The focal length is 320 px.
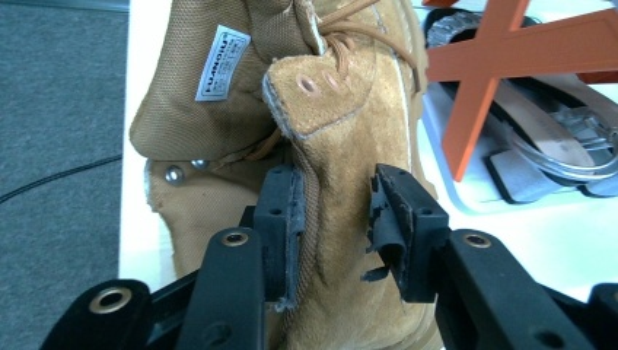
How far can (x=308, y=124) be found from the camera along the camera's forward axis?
9.9 centimetres

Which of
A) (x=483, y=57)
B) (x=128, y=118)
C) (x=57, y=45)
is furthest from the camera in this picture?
(x=57, y=45)

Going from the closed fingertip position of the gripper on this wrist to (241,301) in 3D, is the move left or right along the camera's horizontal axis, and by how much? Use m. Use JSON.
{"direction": "left", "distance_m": 0.021}

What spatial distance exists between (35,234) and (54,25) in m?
0.647

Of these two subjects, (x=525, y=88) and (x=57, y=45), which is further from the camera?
(x=57, y=45)

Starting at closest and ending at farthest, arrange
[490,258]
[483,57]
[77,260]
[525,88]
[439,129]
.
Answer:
[490,258] < [483,57] < [439,129] < [525,88] < [77,260]

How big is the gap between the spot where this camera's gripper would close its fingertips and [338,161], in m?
0.014

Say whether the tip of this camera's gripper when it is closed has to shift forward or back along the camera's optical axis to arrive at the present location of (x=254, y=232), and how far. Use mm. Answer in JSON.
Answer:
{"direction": "back", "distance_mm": 40}

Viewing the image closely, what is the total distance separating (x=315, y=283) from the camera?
0.100 meters

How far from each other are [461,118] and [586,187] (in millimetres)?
159

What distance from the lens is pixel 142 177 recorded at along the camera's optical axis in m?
0.250

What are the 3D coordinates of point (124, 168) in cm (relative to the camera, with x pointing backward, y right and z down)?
(-25.1, -14.7, -0.5)

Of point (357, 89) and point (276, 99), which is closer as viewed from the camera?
point (276, 99)

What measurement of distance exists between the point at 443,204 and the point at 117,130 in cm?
89.8

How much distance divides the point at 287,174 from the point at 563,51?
19.6 cm

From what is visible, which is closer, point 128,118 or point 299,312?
point 299,312

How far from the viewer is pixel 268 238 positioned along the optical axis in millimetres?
77

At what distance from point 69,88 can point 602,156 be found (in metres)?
1.149

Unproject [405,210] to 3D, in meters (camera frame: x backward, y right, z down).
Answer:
(-0.081, 0.025, 0.009)

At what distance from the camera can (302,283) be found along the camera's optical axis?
0.323 ft

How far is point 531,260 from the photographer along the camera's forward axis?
28.3 cm

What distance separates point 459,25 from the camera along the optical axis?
1.028 feet

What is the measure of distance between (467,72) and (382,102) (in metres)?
0.159

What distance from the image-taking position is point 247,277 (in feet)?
0.196

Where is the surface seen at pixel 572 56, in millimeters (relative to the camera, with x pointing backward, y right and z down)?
(-183, 154, -70)

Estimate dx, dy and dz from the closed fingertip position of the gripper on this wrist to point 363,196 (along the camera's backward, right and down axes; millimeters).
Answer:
(-5, 11, 0)

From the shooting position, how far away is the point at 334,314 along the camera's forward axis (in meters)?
0.109
